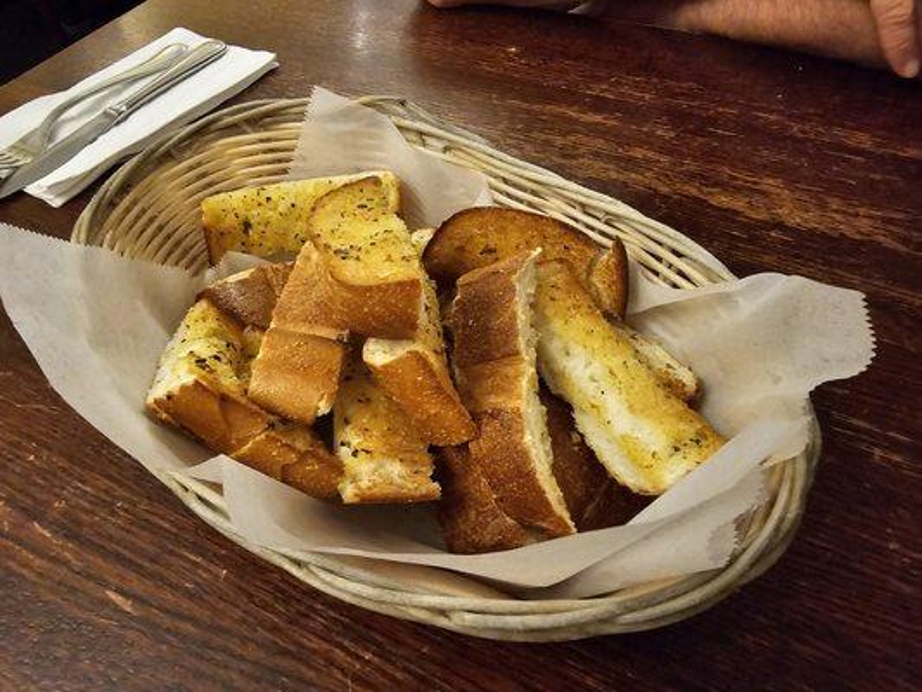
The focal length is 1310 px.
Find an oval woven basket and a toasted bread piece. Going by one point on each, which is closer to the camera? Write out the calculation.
Oval woven basket: pixel (525, 185), depth ≈ 53.1 cm
Toasted bread piece: pixel (507, 393), depth ≈ 43.2 cm
Compare the depths: 43.2 < 53.1
Closer: toasted bread piece
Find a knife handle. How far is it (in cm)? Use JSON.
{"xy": [168, 78], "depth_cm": 62.6}
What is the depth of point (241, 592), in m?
0.415
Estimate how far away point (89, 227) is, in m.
0.487
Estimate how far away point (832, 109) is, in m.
0.622
